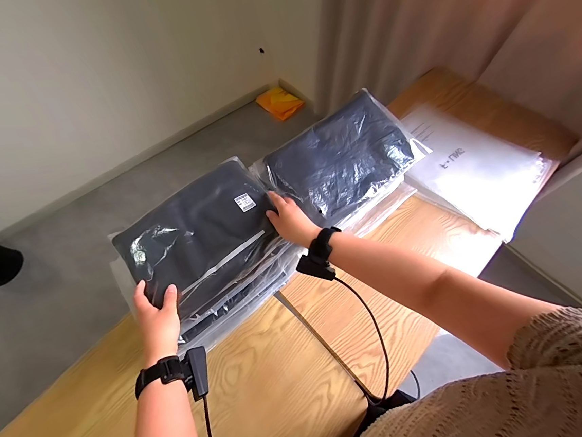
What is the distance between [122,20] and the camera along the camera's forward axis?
66.90 inches

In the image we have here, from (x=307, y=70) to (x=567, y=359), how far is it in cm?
215.7

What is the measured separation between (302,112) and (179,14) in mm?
1106

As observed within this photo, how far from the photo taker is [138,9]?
5.585 ft

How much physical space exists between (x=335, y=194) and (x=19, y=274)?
204.4cm

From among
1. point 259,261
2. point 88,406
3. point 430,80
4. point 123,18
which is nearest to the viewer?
point 259,261

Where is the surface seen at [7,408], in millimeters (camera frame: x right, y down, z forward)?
(-1433, 959, 1239)

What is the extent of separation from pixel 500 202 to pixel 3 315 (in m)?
2.54

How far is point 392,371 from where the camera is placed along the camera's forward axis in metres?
0.59

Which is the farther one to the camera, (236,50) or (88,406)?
(236,50)

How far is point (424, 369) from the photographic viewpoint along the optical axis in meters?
1.24

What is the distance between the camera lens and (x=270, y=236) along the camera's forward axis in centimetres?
48.0

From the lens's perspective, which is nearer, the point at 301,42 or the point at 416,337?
the point at 416,337

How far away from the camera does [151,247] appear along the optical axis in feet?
1.64

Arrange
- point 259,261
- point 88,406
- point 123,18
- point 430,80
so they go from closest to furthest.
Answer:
point 259,261, point 88,406, point 430,80, point 123,18

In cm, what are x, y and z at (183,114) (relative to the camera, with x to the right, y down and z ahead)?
(-92.6, -89.7, 211.1)

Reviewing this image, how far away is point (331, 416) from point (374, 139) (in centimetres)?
63.9

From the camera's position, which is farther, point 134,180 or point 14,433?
point 134,180

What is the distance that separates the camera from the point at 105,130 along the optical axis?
6.933ft

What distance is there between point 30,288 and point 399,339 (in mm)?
2067

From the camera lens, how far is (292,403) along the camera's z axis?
560mm

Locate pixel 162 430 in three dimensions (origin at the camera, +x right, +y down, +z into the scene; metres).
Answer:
(-0.151, 0.248, 0.287)

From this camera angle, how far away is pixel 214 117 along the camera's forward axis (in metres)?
2.19
